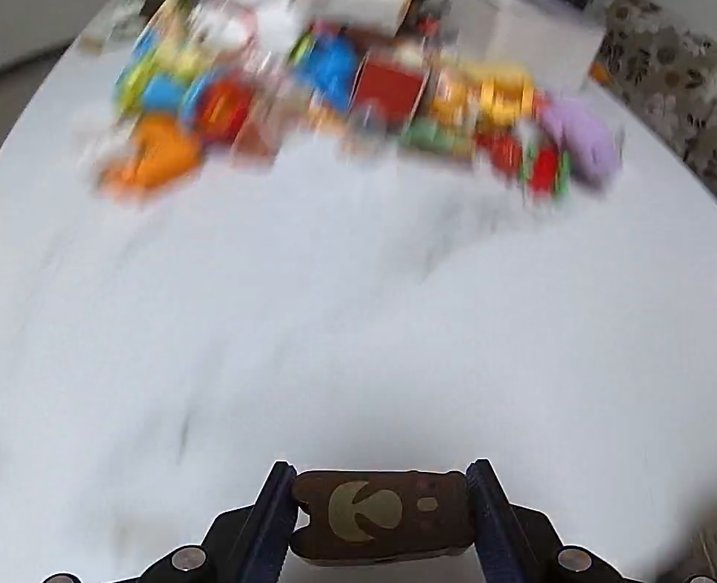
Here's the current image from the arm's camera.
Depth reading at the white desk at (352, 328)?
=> 27.1 centimeters
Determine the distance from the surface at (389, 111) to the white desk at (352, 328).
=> 17.9 centimeters
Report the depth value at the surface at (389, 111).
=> 33.7 centimeters
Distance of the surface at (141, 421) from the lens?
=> 22.2 centimeters
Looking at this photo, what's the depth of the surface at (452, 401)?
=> 24.6 centimeters
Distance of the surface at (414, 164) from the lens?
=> 38.1 centimeters
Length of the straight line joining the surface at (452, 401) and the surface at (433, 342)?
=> 4.0 centimeters
